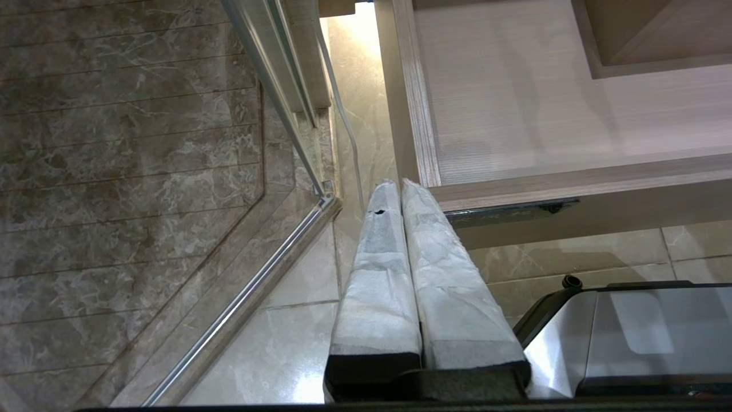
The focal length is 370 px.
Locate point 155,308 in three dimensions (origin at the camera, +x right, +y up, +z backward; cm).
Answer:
(-34.2, -16.2, -61.0)

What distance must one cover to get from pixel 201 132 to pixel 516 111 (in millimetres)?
560

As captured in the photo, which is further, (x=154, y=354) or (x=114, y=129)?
(x=114, y=129)

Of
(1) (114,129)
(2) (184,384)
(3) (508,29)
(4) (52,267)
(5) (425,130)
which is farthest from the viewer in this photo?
(1) (114,129)

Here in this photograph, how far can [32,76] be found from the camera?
74.7 cm

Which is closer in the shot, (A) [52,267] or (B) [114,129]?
(A) [52,267]

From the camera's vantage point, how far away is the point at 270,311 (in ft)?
2.05

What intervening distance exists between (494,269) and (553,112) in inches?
11.69

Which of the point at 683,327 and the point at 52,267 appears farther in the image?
the point at 52,267

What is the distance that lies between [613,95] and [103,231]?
2.632 ft

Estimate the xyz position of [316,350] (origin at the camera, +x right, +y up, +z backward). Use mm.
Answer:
(-74, -230, -605)

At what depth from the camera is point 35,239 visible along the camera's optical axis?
2.131ft

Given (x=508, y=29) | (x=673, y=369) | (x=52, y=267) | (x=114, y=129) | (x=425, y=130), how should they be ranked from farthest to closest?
1. (x=114, y=129)
2. (x=52, y=267)
3. (x=508, y=29)
4. (x=673, y=369)
5. (x=425, y=130)

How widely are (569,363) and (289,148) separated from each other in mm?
548

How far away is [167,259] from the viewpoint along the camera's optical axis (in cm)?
63.1

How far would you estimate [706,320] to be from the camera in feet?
1.23

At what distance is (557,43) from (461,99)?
0.470 feet

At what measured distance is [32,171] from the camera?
686 millimetres

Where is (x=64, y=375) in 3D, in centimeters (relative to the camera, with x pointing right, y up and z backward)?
(-47.8, -26.5, -59.2)

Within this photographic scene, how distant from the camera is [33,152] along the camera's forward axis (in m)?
0.70

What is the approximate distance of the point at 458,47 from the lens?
1.460 ft

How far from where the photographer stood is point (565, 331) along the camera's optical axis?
38.1 cm

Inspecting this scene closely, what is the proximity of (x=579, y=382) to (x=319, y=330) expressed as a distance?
1.254ft
